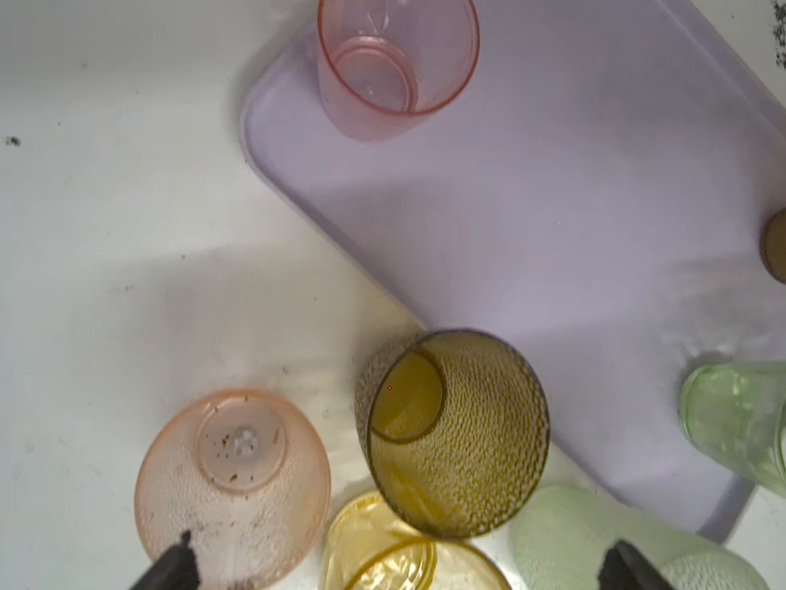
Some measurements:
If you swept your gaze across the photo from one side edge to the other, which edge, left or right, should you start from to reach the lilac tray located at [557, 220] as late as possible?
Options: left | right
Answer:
left
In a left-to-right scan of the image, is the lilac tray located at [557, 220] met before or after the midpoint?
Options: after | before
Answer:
after
